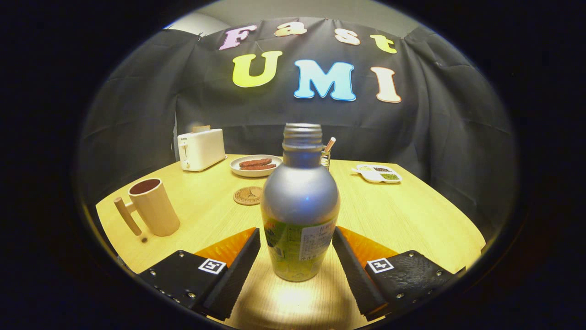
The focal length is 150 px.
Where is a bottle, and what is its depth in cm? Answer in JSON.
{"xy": [300, 215], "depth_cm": 8.9}
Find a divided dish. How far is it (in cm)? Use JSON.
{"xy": [378, 174], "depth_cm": 44.7}
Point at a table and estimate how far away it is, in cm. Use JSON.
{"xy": [403, 215], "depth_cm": 24.5}
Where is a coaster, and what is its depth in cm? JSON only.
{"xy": [247, 195], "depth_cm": 33.6}
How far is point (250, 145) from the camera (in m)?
0.813
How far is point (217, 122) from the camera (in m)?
0.798
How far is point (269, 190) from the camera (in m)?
0.099
